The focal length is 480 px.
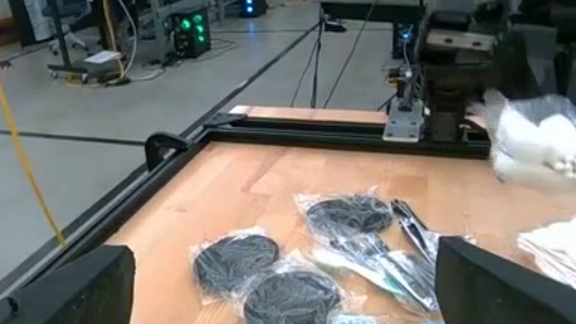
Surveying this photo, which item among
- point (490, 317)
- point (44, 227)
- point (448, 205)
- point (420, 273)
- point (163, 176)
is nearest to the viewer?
point (490, 317)

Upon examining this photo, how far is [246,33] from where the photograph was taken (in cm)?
558.8

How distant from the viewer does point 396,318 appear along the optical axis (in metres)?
0.419

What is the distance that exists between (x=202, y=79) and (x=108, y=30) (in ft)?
4.072

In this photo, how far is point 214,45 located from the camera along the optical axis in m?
5.391

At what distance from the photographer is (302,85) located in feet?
12.408

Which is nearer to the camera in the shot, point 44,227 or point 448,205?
point 448,205

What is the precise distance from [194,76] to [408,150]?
3.848 m

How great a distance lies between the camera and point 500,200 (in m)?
0.598

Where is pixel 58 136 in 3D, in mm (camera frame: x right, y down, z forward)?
(-1600, -178, 3230)

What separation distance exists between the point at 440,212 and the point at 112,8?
15.934 feet

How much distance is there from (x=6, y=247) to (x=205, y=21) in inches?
142.15

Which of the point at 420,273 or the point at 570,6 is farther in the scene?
the point at 420,273

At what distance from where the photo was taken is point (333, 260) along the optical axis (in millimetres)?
478

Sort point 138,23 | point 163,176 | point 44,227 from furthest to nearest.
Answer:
point 138,23 → point 44,227 → point 163,176

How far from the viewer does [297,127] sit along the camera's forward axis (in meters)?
0.815

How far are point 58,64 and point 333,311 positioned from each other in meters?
5.226

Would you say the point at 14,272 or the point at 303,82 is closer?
the point at 14,272

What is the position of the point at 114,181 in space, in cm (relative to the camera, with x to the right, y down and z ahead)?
(-96.2, 10.7, 258.7)

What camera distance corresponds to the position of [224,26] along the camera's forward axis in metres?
6.001

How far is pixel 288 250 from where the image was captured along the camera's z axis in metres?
0.518

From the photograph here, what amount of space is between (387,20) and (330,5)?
19.4cm

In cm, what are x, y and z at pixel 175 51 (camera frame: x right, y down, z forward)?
(-120.5, -117.6, 507.0)
